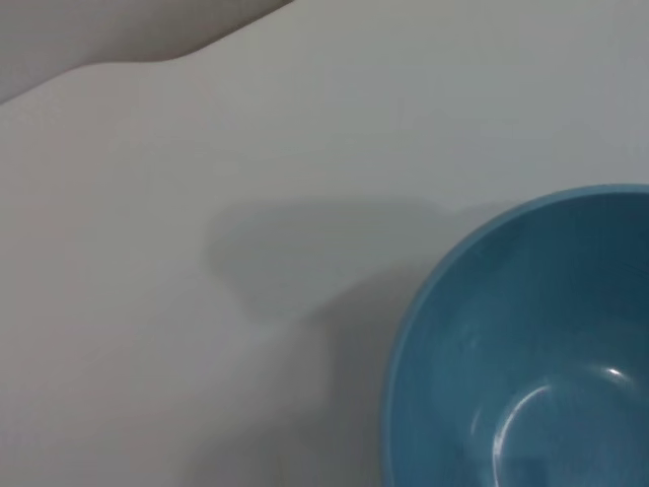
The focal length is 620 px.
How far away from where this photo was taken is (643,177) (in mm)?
264

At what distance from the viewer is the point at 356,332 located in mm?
246

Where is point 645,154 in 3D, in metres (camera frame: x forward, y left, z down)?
(0.268, -0.141, -0.039)

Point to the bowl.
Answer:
(527, 346)

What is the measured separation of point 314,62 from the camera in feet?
0.973

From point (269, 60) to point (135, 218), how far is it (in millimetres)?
100

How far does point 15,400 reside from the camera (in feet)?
0.803

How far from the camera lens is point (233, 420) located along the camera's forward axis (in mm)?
236

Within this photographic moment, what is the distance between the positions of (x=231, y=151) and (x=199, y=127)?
21 millimetres

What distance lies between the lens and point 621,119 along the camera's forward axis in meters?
0.275

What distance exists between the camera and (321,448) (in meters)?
0.231

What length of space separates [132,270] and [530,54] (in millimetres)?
206

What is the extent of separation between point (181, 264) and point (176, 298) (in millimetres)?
15

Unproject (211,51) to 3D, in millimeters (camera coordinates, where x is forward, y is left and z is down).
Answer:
(303, 52, -95)

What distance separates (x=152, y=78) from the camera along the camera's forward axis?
298 millimetres
